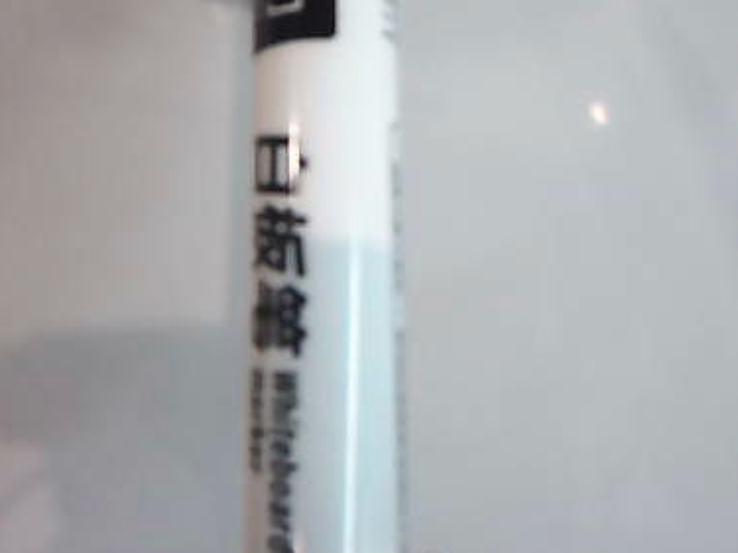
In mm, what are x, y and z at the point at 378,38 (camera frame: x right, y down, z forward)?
(1, -23, 87)

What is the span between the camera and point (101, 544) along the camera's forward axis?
281mm

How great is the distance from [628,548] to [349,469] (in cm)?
19.2

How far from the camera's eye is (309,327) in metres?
0.08

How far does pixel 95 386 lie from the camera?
23.3cm

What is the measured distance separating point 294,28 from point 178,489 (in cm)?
19.6

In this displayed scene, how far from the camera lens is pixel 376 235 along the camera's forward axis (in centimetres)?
8.4

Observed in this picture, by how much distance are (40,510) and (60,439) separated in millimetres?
37

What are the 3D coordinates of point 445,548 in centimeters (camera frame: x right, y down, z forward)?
(2.2, 7.7, 25.9)

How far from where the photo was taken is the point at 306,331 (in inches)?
3.18

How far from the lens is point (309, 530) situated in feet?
0.26

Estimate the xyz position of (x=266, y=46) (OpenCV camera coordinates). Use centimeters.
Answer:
(-1.0, -2.2, 8.6)

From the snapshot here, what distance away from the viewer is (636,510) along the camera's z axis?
236 mm

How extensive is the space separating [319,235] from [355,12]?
0.073 ft

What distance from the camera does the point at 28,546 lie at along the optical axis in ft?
0.94

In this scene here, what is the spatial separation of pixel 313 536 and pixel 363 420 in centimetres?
1.0

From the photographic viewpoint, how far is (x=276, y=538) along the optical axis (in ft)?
0.26

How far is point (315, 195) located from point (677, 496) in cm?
18.3
